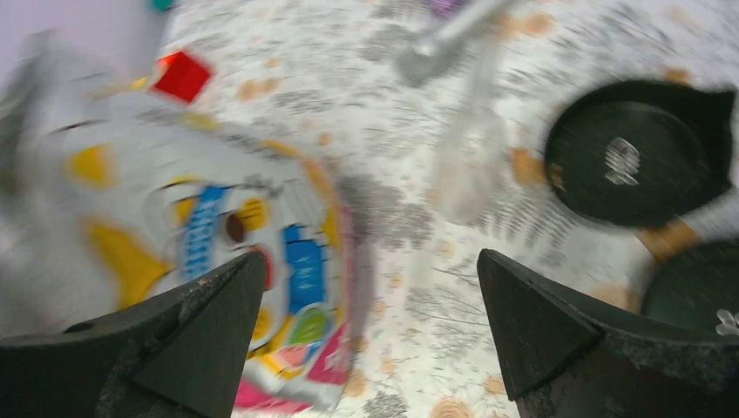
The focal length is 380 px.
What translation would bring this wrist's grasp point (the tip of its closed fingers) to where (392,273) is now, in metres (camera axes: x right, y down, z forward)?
(0.022, 0.046, 0.252)

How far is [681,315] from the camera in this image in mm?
275

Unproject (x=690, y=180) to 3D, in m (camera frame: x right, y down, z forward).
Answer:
(0.249, -0.026, 0.293)

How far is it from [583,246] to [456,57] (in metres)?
0.250

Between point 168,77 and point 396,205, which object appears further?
point 168,77

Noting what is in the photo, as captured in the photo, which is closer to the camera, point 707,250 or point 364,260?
point 707,250

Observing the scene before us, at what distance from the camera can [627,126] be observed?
0.321 meters

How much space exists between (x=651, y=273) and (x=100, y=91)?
0.395 metres

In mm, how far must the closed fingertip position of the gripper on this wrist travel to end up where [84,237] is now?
136

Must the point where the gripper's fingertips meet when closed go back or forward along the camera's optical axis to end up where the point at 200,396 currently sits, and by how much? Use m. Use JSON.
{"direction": "back", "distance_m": 0.053}

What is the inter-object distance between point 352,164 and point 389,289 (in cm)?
15.8

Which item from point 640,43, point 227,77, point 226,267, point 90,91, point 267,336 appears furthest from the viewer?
point 227,77

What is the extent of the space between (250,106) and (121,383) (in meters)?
0.541

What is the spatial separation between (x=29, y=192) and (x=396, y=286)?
11.98 inches

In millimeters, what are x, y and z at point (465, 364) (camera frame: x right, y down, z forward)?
(87, 141, 350)

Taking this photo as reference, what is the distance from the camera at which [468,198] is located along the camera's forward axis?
38.9cm

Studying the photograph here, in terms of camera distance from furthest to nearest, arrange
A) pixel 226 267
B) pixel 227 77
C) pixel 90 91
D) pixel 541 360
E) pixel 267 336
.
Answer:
pixel 227 77 > pixel 267 336 > pixel 90 91 > pixel 226 267 > pixel 541 360

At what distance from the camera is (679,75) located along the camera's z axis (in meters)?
0.337

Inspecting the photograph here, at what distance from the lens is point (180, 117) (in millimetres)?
241

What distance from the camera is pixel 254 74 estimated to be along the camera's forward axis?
57.0 centimetres

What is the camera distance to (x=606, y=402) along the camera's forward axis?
6.9 centimetres

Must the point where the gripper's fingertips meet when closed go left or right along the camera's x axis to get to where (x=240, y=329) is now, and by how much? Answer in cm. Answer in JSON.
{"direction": "left", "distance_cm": 4.3}

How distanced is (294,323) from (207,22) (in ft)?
2.013

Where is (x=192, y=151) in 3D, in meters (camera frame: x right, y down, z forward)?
(-0.112, -0.038, 0.231)

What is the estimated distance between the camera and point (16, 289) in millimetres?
151

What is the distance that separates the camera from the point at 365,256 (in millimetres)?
419
